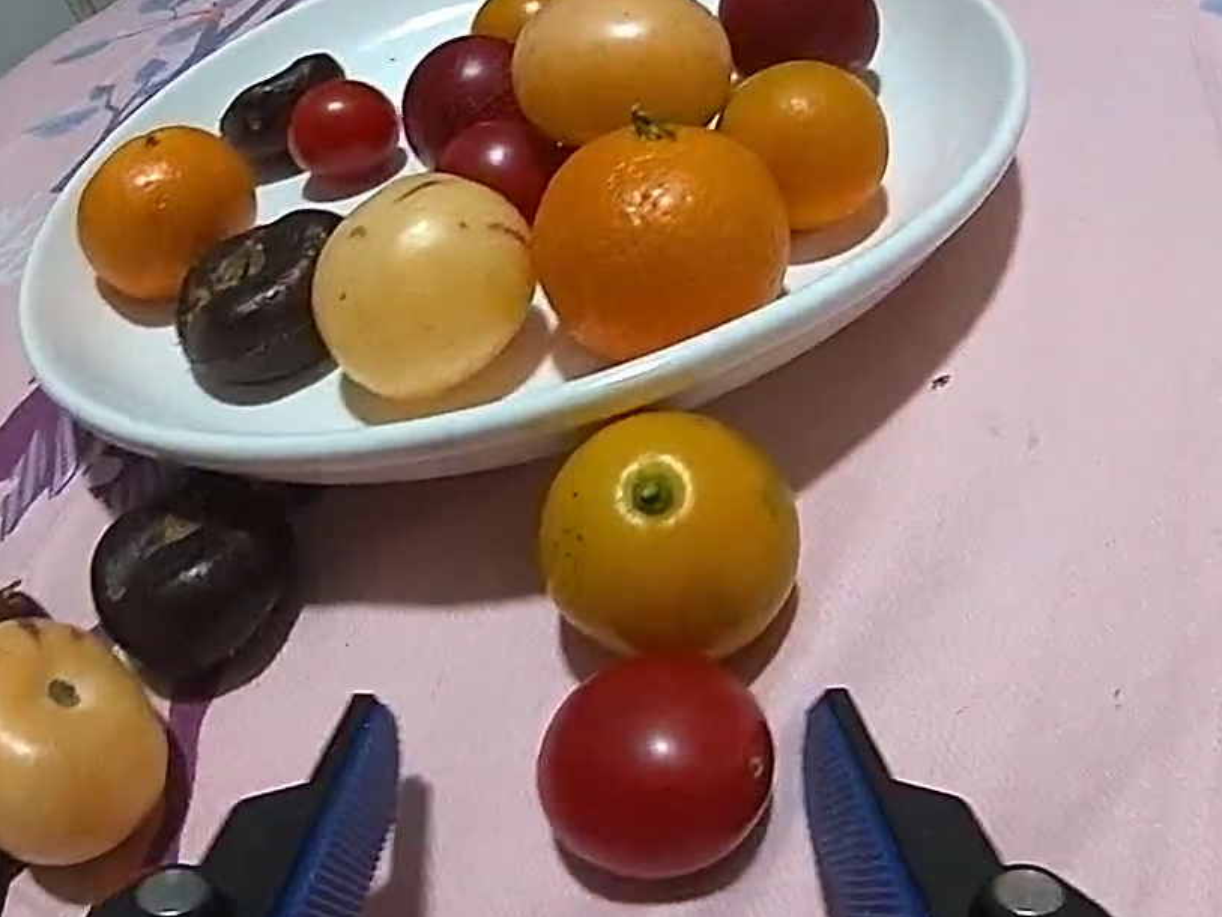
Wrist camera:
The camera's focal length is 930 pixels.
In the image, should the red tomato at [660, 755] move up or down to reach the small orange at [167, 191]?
up
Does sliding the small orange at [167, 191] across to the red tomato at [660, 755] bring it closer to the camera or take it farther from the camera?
closer
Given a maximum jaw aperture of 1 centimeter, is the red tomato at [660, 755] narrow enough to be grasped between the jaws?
no
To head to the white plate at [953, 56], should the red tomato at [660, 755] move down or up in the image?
up
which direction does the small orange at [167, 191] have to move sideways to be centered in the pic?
right
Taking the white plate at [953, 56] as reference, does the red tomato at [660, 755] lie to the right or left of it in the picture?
left
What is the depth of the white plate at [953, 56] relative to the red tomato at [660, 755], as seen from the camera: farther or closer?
farther
